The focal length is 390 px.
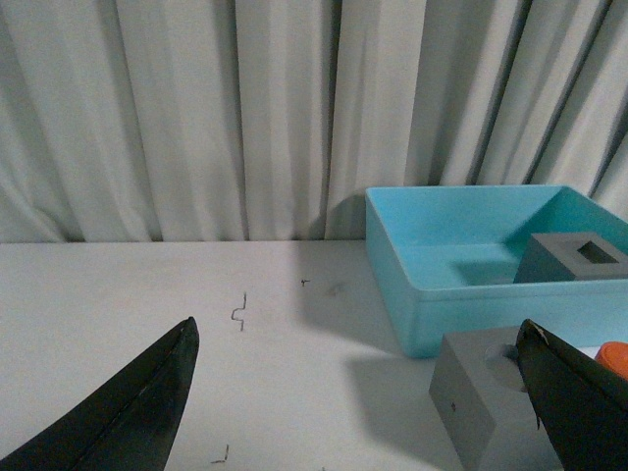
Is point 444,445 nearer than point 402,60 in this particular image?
Yes

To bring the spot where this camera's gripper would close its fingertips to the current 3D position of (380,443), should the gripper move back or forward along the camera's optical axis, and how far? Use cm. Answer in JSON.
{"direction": "forward", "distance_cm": 24.0}

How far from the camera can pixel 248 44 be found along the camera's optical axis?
0.447m

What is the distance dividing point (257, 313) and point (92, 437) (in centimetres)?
42.5

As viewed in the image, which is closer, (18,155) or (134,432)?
(134,432)

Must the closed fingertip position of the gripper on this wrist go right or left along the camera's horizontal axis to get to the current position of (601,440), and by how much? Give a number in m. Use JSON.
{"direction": "right", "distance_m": 0.046}

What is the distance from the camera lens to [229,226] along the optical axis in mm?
605

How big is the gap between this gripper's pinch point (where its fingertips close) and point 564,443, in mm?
53

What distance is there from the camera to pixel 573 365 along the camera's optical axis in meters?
0.081

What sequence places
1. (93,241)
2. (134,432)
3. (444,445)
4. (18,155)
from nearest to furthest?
(134,432) → (444,445) → (18,155) → (93,241)

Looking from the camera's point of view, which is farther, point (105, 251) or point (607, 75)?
point (105, 251)

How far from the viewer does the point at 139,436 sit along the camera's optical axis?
0.073 m

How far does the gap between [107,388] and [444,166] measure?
56.5cm

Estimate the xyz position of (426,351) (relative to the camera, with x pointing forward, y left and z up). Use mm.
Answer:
(413, -119, -117)

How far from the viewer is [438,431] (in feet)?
1.156

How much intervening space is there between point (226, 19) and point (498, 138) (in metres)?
0.388

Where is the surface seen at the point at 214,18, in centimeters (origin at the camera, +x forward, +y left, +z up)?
(44.0, 11.3, 25.3)

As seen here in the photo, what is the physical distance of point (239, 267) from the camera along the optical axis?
1.849 feet

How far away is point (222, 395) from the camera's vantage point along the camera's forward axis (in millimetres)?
381

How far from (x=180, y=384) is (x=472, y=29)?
20.81 inches

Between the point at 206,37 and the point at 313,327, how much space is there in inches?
14.13

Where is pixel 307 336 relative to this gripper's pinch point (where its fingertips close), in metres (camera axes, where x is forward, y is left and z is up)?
(0.350, 0.016, -0.088)

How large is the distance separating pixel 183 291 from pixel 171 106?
237 millimetres

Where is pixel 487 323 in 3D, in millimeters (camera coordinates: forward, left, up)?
(391, -174, -82)

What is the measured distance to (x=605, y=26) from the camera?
46.6 cm

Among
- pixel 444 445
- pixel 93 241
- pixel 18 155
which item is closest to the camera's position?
pixel 444 445

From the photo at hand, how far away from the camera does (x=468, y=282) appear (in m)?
0.542
